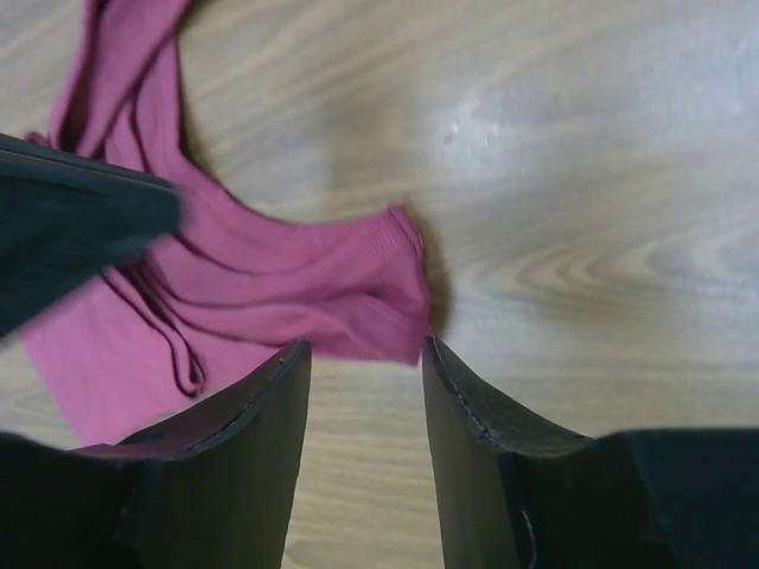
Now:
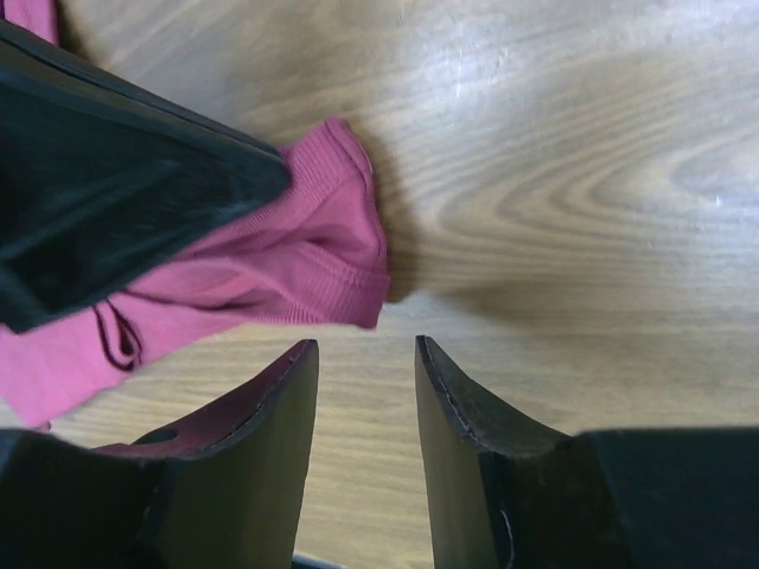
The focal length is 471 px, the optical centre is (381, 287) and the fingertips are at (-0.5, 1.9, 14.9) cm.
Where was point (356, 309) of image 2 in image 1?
[405, 350]
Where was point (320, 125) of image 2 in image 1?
[384, 208]
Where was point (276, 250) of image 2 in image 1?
[341, 300]
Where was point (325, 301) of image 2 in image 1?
[383, 342]
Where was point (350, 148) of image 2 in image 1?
[406, 227]
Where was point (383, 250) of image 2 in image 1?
[428, 304]
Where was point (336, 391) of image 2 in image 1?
[376, 422]
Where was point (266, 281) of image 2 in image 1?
[334, 324]
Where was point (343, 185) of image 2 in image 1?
[399, 254]
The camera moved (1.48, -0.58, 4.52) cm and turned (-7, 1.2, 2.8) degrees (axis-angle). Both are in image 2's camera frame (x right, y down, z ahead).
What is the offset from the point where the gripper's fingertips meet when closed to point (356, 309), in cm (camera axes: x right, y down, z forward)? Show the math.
Same point in image 1: (405, 350)
Lens distortion: small
Corrected for the turn = (405, 350) rotated by (7, -1.2, -2.8) degrees = (397, 291)
Disparity in x = 397 - 356 = 41 px
Pixels from centre = 397 - 381 = 16 px
Depth = (focal length · move right - pixels from centre · move ahead) / disparity = (471 · 1.48 - 16 · 4.52) / 41 = (697.08 - 72.32) / 41 = 624.76 / 41 = 15.2 cm
Right of the camera = (x - centre x) · depth / focal length = (356 - 381) · 15.2 / 471 = -0.8 cm
Down from the camera = (y - centre y) · depth / focal length = (309 - 287) · 15.2 / 471 = 0.7 cm
Offset = (right, down, depth) - fingertips = (-0.8, 0.7, 15.2) - (-0.5, 1.9, 14.9) = (-0.3, -1.2, 0.3) cm
Between the fingers? maybe
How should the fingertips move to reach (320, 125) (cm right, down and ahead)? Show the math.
Same point in image 1: (384, 208)
Lens distortion: small
Corrected for the turn = (384, 208) rotated by (7, -1.2, -2.8) degrees = (369, 147)
Disparity in x = 369 - 320 = 49 px
Pixels from centre = 369 - 381 = -12 px
Depth = (focal length · move right - pixels from centre · move ahead) / disparity = (471 · 1.48 - (-12) · 4.52) / 49 = (697.08 - (-54.24)) / 49 = 751.32 / 49 = 15.3 cm
Right of the camera = (x - centre x) · depth / focal length = (320 - 381) · 15.3 / 471 = -2.0 cm
Down from the camera = (y - centre y) · depth / focal length = (125 - 287) · 15.3 / 471 = -5.3 cm
Offset = (right, down, depth) - fingertips = (-2.0, -5.3, 15.3) - (-0.5, 1.9, 14.9) = (-1.5, -7.2, 0.4) cm
Between the fingers? no
